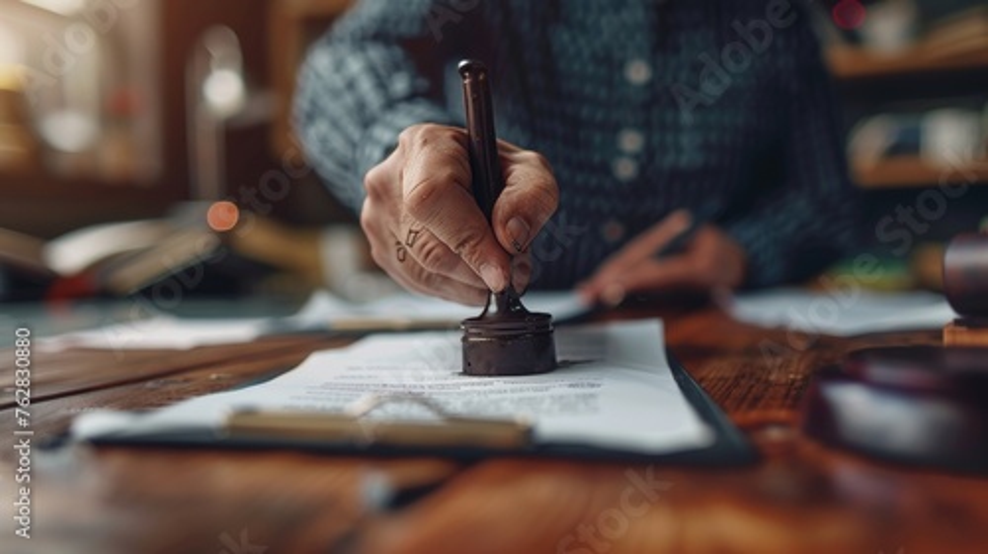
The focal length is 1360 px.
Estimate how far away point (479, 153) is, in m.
0.57
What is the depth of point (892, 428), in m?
0.42
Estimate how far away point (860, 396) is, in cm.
43.4
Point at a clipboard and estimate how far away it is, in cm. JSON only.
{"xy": [451, 436], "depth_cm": 43.6}
